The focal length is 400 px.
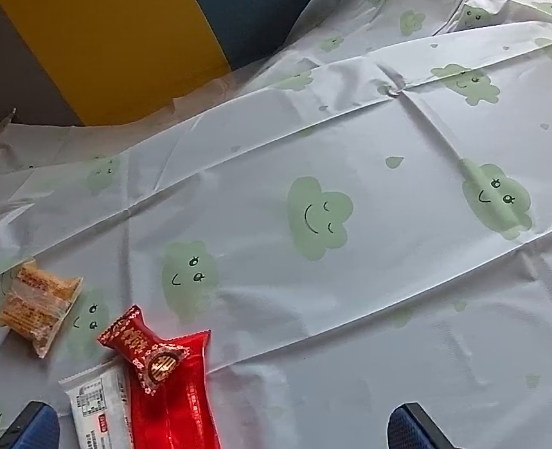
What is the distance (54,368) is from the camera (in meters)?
0.255

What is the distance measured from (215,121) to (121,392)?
0.256 m

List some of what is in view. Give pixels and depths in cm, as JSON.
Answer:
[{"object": "glossy flat red packet", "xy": [182, 431], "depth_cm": 18.9}]

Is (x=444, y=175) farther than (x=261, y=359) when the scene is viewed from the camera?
Yes

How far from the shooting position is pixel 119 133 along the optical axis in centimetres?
76.9

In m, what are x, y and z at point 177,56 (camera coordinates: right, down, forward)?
(-0.204, -0.378, 0.801)

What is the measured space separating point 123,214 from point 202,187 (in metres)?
0.077

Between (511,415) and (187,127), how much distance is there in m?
0.356

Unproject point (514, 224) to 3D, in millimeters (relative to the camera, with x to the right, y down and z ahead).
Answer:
(150, -6, 216)

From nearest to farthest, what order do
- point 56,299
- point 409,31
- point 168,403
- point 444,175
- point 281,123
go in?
point 168,403 → point 444,175 → point 56,299 → point 281,123 → point 409,31

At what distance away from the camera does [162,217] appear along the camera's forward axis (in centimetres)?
31.2

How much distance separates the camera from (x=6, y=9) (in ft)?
2.119

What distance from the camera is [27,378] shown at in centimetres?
25.6

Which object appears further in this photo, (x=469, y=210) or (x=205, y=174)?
(x=205, y=174)

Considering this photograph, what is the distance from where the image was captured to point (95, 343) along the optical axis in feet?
0.850

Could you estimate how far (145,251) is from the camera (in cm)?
29.6

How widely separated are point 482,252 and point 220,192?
195mm

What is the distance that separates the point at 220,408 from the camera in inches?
8.06
